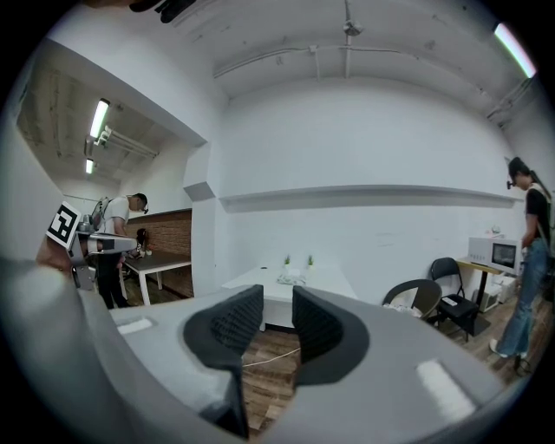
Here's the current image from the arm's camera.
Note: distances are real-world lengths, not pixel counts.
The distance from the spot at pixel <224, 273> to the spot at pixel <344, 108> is 91.4 in.
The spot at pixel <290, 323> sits 47.2 in from the camera.
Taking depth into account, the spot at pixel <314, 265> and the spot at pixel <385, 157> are 48.7 in apart.
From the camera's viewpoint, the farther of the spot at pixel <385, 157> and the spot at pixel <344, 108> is the spot at pixel <344, 108>.
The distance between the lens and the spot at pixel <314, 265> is 47.1 in.
